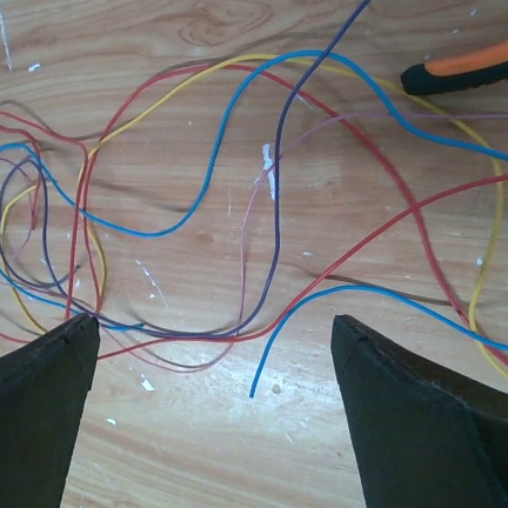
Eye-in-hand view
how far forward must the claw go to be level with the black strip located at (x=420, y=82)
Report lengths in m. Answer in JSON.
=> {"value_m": 0.073}
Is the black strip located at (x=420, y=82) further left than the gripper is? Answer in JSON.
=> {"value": false}
